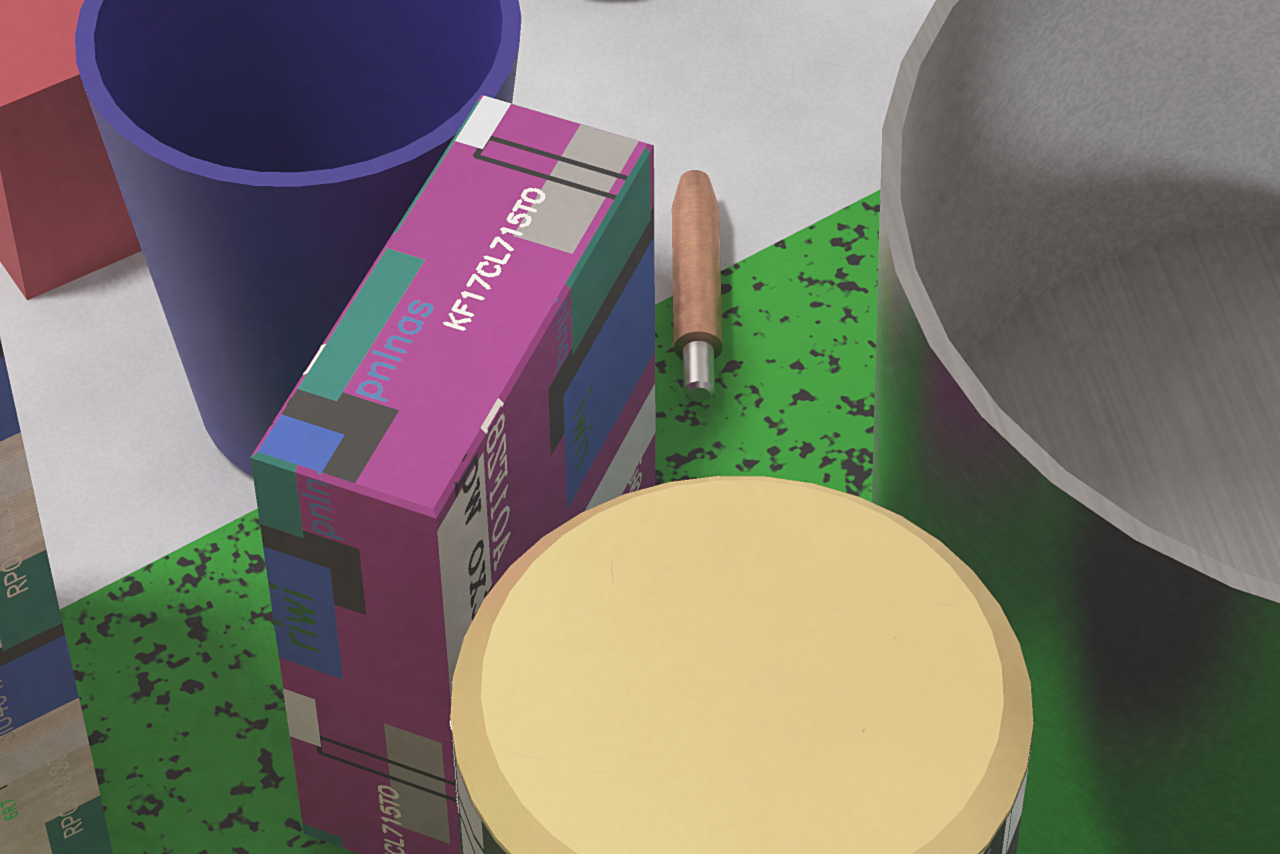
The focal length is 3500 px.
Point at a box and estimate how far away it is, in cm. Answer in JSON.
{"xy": [451, 451], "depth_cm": 48.6}
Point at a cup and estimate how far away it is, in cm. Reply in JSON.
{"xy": [277, 110], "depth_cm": 60.3}
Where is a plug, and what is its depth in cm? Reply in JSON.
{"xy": [696, 283], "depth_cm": 62.4}
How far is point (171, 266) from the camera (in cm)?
56.3
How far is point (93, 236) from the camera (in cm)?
63.5
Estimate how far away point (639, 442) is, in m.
0.569
